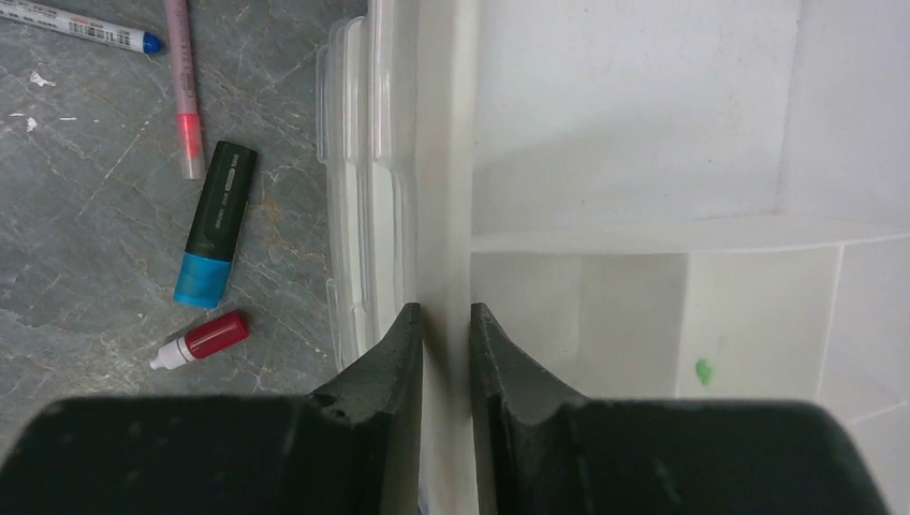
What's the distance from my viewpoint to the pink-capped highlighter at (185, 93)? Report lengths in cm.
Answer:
About 27.6 cm.
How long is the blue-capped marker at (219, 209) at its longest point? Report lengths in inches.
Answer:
About 4.1 in.
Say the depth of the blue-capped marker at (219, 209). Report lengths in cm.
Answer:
About 28.8 cm.
